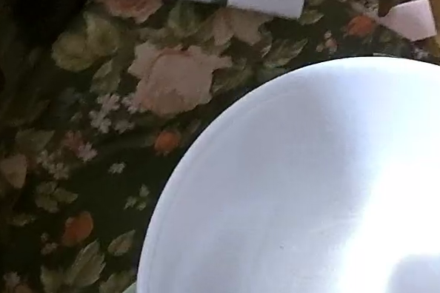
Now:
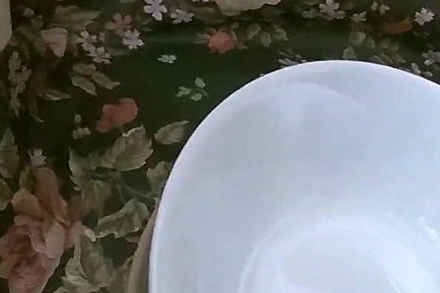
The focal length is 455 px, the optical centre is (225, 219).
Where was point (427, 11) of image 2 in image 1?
hidden
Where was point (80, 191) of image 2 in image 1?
out of view
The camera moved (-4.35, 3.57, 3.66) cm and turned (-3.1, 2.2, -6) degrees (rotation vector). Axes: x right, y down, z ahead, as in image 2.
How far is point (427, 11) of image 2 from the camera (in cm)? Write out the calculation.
In image 1: hidden, so can't triangulate
Depth ≈ 26.3 cm
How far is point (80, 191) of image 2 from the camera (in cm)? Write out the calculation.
In image 1: out of view, so can't triangulate
Depth ≈ 19.5 cm
